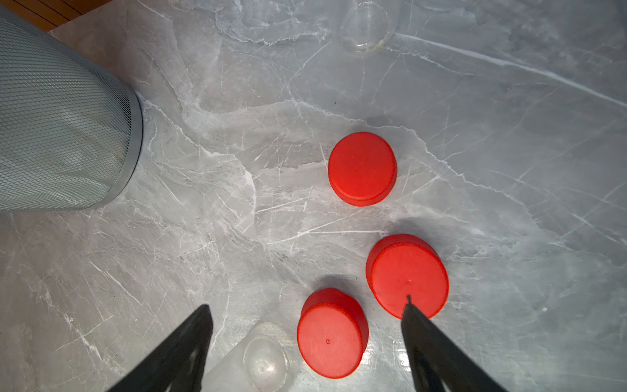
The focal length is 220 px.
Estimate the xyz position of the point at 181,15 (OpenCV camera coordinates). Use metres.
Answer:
(-0.194, -0.254, 0.339)

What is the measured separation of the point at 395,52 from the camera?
24.4 centimetres

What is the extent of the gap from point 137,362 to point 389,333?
342mm

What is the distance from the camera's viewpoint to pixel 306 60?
27.3cm

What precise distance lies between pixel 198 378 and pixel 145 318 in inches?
12.11

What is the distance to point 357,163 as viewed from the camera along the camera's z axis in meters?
0.217

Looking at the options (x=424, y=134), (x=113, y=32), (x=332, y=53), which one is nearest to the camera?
(x=424, y=134)

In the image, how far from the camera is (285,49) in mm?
283

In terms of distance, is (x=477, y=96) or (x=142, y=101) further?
(x=142, y=101)

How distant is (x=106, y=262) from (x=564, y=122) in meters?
0.581

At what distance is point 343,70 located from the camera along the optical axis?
25.9 centimetres

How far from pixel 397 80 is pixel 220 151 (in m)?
0.232

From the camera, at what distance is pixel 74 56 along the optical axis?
27.9 centimetres

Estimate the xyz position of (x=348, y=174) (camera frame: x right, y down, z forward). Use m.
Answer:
(0.042, -0.016, 0.218)

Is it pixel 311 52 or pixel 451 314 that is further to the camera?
pixel 311 52

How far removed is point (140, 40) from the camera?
14.13 inches

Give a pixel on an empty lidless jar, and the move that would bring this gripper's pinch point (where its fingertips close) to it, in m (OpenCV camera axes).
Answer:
(266, 361), offset (-0.047, 0.133, 0.159)

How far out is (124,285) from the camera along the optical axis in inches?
12.75
